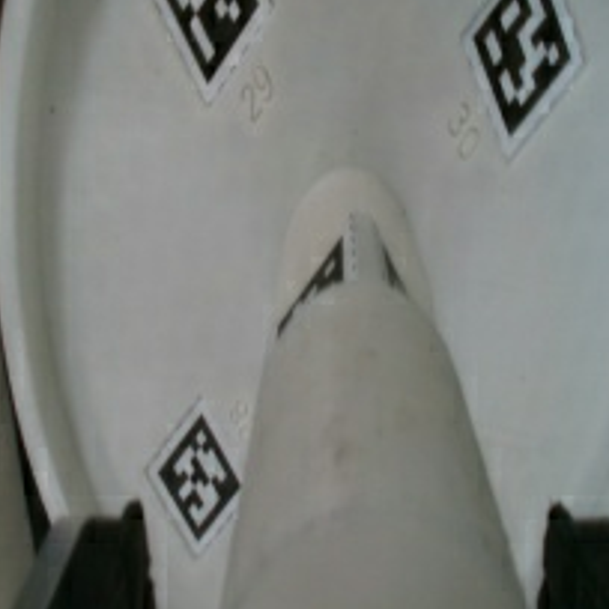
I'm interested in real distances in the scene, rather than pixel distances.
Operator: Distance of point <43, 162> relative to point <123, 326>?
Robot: I get 1.4 inches.
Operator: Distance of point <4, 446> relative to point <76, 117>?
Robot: I get 2.5 inches.
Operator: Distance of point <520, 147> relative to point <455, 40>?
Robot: I get 1.1 inches.
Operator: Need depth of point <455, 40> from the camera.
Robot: 5.2 inches from the camera.
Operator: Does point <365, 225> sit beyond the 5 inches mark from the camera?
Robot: no
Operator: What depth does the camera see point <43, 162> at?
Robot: I'd estimate 5.5 inches.
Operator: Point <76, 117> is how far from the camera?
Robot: Depth: 5.5 inches.
